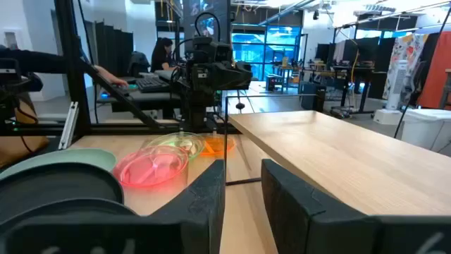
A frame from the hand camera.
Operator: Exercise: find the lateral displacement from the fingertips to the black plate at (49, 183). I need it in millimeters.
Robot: 292 millimetres to the left
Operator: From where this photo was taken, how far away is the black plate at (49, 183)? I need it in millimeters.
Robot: 365 millimetres
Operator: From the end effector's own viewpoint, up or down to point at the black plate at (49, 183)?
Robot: down
